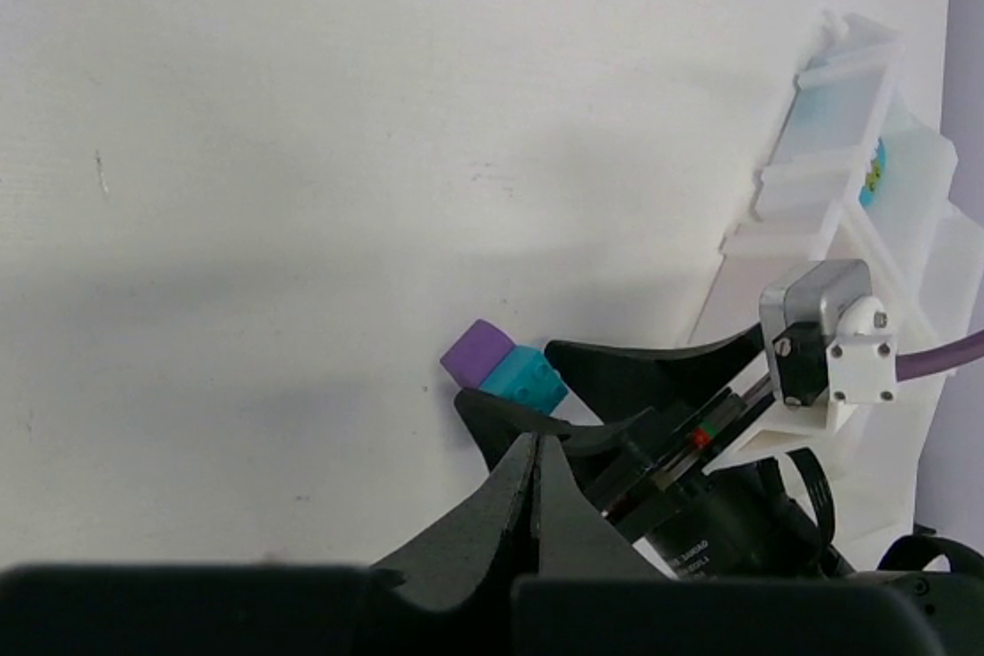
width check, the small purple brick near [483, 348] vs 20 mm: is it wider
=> yep
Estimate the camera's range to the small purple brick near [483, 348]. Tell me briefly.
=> About 345 mm from the camera.
